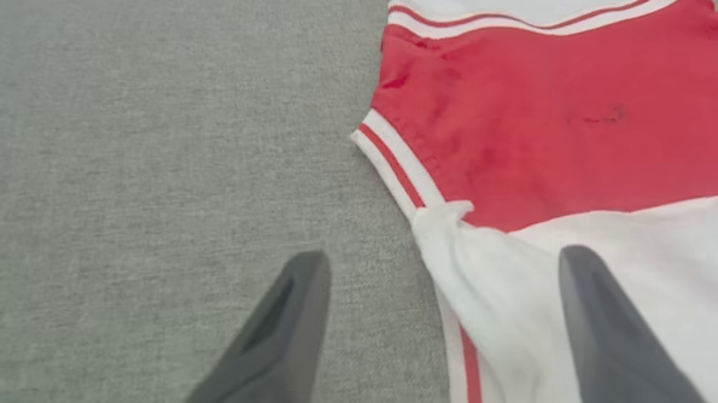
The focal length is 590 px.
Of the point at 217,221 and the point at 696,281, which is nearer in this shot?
the point at 696,281

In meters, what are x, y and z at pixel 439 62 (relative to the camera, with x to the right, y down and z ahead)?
(0.034, -0.058, 0.246)

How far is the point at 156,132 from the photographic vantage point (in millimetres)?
231

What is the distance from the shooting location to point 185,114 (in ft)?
0.78

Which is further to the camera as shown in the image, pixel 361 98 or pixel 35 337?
pixel 361 98

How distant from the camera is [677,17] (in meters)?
0.28

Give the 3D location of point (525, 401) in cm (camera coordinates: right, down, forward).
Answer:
(4.1, 5.0, 14.2)

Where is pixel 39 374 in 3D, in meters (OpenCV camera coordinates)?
(-0.079, 0.044, 0.162)

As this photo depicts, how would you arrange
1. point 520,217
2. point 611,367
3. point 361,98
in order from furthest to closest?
point 361,98, point 520,217, point 611,367

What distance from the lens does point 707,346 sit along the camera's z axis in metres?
0.14

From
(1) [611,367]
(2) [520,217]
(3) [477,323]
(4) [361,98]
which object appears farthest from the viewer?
(4) [361,98]

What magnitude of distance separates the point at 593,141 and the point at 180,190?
0.15 metres

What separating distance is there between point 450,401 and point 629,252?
2.72 inches

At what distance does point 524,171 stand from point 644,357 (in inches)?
5.28

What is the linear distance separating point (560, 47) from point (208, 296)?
0.19 m

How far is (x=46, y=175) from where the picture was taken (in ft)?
0.71

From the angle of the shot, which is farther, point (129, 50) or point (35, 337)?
point (129, 50)

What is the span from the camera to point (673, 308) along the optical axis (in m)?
0.15

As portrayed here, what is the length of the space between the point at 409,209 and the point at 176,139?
9.0 cm

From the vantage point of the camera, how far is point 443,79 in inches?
9.29

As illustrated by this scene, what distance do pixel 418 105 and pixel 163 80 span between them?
105 mm

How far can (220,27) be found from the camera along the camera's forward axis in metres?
0.29

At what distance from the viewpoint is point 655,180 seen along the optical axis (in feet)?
0.66
